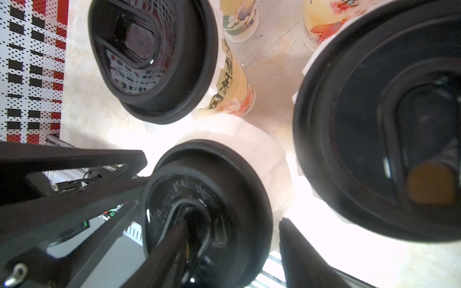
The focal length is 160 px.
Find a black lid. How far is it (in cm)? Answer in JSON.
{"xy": [154, 40], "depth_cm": 8.9}
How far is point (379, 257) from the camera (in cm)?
21.7
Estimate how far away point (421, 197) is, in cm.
5.6
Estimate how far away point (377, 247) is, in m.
0.22
